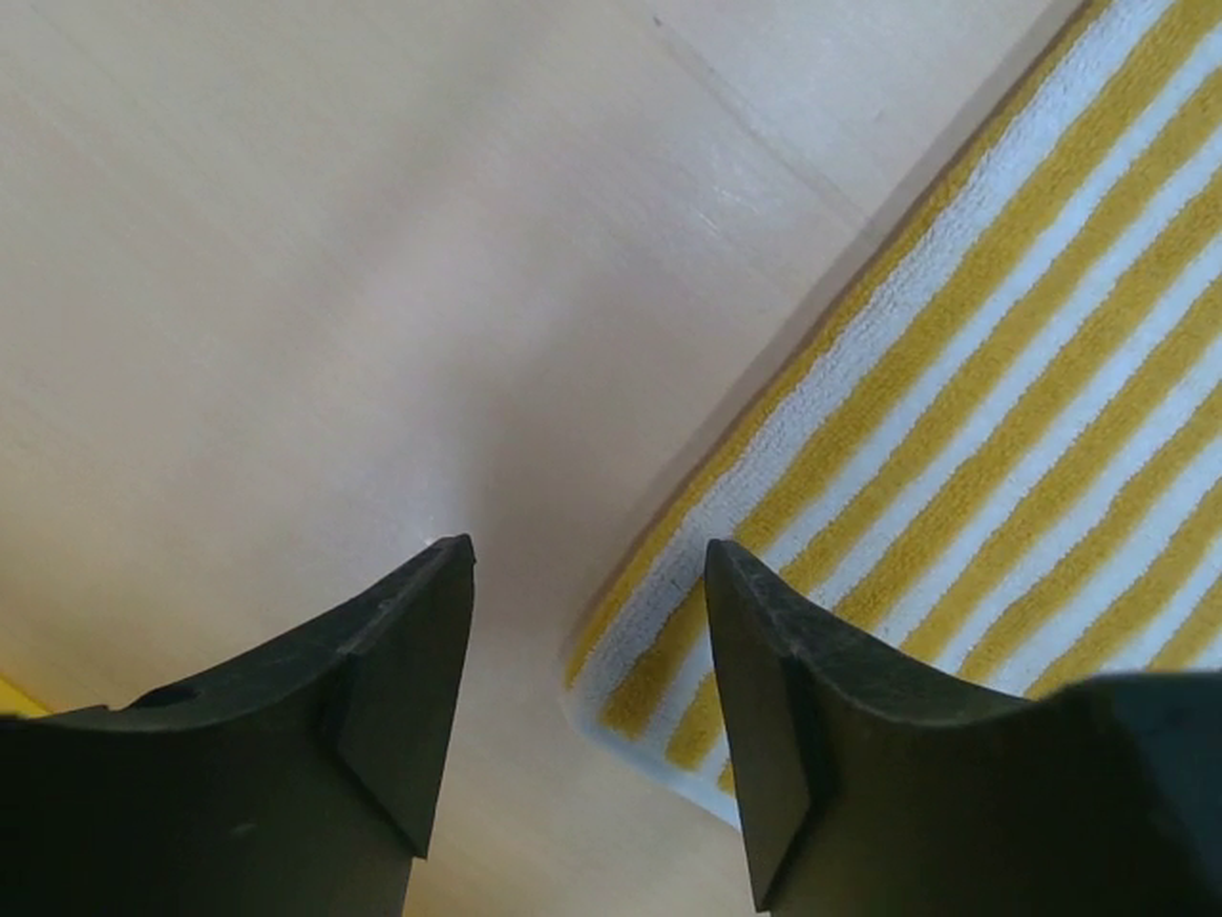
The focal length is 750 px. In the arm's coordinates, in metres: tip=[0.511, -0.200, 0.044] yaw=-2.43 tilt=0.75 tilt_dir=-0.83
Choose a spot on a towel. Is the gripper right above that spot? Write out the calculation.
Towel: at (978, 469)
Spot straight below the gripper: (592, 529)
Offset right in the image ≈ 0.086 m
Offset up in the image ≈ 0.013 m
Image right, in the arm's axes = (cos(yaw), sin(yaw)) = (cos(-2.43), sin(-2.43)) = (-0.757, -0.653)
Image up, in the arm's axes = (-sin(yaw), cos(yaw)) = (0.653, -0.757)
Move = offset right * image right + offset up * image up = 0.086 * (-0.757, -0.653) + 0.013 * (0.653, -0.757) = (-0.057, -0.066) m
Goal = tip + move = (0.511, -0.200) + (-0.057, -0.066) = (0.454, -0.266) m
Distance to move = sqrt((-0.057)^2 + (-0.066)^2) = 0.087 m
Lined up (within 0.02 m)? 0.087 >= 0.02, so no
